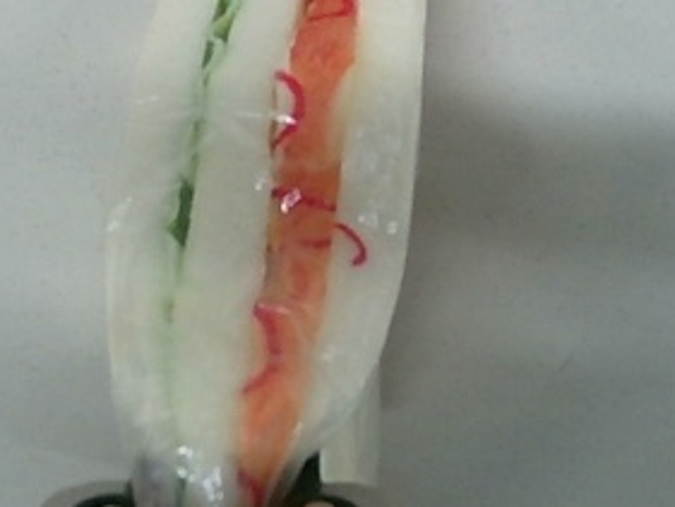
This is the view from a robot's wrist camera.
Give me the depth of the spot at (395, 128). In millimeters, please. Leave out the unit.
153
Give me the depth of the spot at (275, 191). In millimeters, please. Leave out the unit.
149
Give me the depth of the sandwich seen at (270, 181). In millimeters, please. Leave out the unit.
149
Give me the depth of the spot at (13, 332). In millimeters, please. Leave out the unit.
244
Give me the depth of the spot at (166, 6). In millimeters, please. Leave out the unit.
167
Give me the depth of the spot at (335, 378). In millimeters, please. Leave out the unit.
144
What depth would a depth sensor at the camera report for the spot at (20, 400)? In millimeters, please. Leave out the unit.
250
